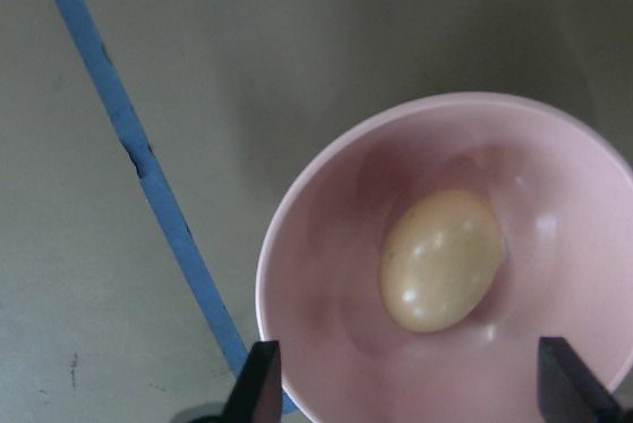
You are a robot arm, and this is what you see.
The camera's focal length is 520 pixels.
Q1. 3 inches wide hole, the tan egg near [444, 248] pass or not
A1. Yes

